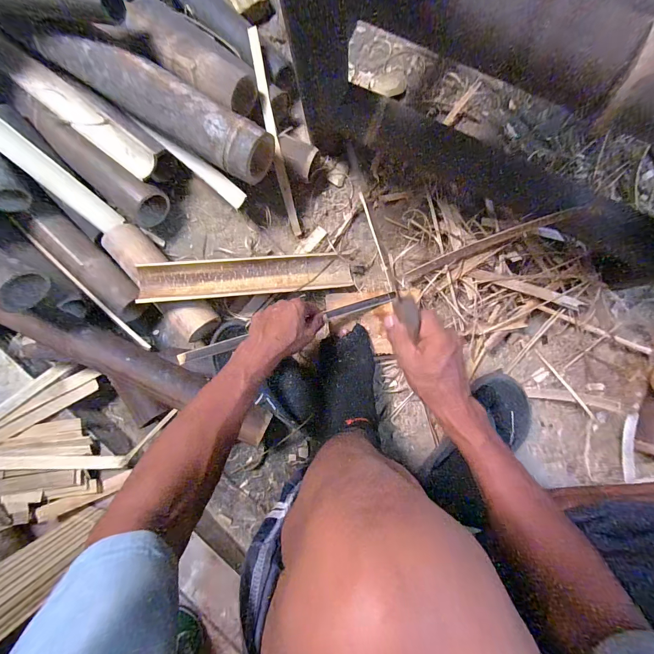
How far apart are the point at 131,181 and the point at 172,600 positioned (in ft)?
2.03

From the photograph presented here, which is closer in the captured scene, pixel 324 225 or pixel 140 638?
pixel 140 638

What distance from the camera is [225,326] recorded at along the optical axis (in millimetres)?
577

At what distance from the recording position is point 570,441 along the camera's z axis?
23.20 inches

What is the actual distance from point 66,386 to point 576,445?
0.94 meters

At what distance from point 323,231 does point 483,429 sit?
44.1 centimetres

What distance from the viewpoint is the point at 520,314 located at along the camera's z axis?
1.858ft

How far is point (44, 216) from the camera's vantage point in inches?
23.03

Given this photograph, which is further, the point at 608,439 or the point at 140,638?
the point at 608,439

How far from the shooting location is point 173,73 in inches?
20.46

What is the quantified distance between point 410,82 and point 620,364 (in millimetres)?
648

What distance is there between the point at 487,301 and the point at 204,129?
54.8cm

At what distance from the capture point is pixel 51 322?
539 mm

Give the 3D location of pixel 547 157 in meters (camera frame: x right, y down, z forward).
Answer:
(0.400, -0.308, 0.587)

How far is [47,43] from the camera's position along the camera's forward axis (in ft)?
1.61

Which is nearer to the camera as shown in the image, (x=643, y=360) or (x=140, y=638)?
(x=140, y=638)

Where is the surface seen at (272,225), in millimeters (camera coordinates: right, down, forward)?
(-106, -196, 626)

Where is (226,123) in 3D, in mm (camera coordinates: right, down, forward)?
(-151, -306, 487)

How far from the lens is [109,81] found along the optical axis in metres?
0.51

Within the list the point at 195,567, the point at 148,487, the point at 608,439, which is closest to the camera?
the point at 148,487

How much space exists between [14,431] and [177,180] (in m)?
0.53

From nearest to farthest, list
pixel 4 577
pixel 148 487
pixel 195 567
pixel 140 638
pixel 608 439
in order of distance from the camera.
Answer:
pixel 140 638 → pixel 148 487 → pixel 4 577 → pixel 195 567 → pixel 608 439

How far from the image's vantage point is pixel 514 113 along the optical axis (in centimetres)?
58.7
